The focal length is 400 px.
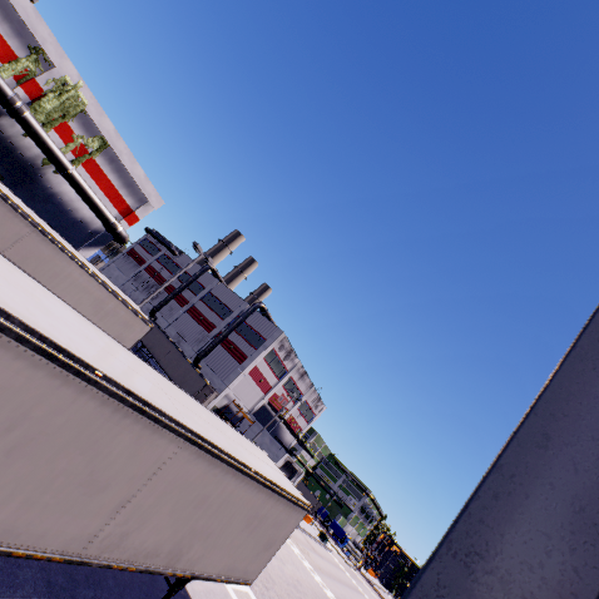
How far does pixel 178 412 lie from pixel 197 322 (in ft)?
176

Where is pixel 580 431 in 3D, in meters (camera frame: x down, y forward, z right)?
(0.21, 0.66, 0.45)

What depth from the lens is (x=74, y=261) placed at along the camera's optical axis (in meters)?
16.7

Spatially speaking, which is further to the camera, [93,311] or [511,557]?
[93,311]

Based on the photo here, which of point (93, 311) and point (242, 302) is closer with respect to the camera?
point (93, 311)

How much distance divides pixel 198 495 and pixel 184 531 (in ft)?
3.29

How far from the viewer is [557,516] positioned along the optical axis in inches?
24.1

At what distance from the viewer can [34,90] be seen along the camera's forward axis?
78.7ft

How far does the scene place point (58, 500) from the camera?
21.6ft

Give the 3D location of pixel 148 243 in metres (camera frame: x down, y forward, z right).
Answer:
(-11.15, 76.95, -29.32)

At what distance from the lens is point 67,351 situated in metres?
5.45

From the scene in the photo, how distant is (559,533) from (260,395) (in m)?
59.2

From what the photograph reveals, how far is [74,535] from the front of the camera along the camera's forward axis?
718 centimetres

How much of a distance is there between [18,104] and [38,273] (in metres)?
14.1

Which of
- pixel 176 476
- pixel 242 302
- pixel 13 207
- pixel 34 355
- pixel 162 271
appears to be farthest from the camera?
pixel 162 271

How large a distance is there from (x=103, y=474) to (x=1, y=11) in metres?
27.8

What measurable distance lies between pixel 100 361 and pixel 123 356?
5.98ft

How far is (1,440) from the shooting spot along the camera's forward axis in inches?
215

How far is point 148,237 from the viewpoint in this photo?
256ft

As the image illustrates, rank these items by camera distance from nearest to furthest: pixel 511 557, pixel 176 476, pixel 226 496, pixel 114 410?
pixel 511 557 < pixel 114 410 < pixel 176 476 < pixel 226 496

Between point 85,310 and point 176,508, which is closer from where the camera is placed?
point 176,508

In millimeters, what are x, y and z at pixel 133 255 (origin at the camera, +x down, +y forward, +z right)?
(-8815, 75811, -31655)

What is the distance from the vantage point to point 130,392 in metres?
6.59
